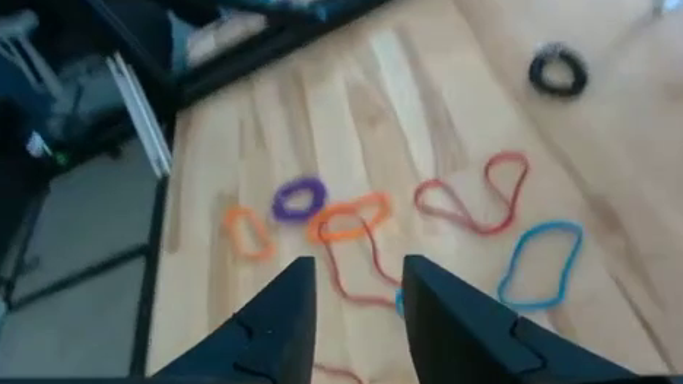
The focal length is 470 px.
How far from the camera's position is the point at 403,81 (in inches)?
18.84

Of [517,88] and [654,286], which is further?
[517,88]

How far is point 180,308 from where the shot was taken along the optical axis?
1.393 ft

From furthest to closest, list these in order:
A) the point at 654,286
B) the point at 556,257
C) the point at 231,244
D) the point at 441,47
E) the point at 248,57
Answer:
the point at 248,57 → the point at 441,47 → the point at 231,244 → the point at 556,257 → the point at 654,286

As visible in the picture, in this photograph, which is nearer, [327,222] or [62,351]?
[327,222]

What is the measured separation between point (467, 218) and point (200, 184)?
0.990 feet

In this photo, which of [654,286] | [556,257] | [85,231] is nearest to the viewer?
[654,286]

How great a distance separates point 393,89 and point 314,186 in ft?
0.42

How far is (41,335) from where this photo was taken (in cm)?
182.2

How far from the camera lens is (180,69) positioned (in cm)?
66.0

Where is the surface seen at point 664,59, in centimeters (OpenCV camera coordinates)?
(24.2, -9.9, 36.5)

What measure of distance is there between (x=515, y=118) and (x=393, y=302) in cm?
18.0

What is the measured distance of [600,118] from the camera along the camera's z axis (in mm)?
358

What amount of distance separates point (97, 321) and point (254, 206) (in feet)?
5.19

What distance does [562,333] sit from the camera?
0.28 meters

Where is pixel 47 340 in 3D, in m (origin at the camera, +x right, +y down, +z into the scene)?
(-1.150, 0.582, 1.789)

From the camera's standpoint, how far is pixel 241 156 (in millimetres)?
520

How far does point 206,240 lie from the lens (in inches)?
18.31

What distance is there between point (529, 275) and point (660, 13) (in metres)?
0.25

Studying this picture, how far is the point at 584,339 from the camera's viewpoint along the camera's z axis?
27.7cm

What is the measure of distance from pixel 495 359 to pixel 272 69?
1.893 ft

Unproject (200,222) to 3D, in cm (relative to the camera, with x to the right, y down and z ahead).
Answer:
(-14.5, 3.2, 48.4)

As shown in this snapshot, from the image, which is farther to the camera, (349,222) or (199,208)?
(199,208)
